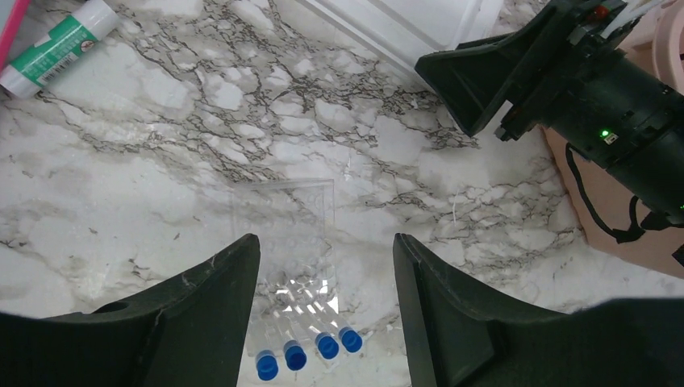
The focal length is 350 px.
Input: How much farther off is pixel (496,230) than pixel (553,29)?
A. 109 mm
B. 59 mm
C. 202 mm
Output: C.
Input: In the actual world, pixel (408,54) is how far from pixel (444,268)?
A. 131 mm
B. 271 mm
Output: B.
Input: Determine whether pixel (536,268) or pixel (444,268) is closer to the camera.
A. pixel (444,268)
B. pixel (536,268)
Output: A.
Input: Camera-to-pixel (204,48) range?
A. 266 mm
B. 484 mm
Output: A.
